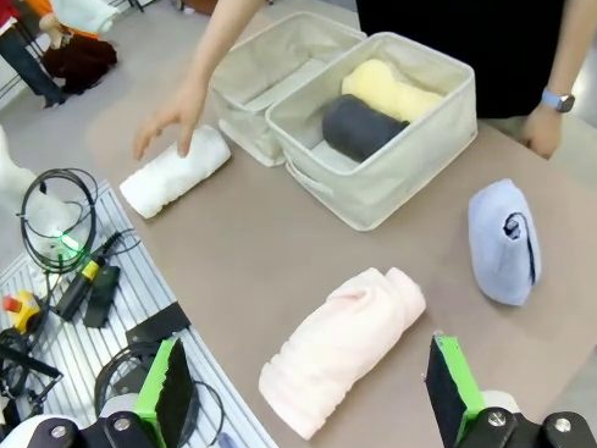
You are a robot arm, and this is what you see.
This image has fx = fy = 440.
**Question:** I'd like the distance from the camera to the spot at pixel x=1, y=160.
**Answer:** I'd estimate 80.0 cm.

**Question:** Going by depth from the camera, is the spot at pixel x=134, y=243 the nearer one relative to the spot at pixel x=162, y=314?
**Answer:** no

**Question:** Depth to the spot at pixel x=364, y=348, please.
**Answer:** About 50.3 cm.

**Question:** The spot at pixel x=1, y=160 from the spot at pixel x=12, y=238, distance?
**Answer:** Estimated: 198.6 cm.

